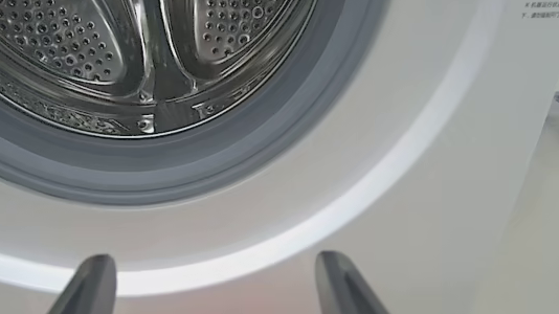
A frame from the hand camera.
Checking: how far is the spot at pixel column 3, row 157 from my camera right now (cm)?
Somewhere near 29.8 centimetres.
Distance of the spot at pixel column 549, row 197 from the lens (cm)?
89.5 centimetres.
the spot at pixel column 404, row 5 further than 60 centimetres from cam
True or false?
False
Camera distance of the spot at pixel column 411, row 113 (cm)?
Looks like 34.2 centimetres.
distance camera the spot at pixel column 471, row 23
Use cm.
It's about 32.3 centimetres away.
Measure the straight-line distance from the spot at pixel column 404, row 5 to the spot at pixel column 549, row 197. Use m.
About 0.708 metres, straight-line.
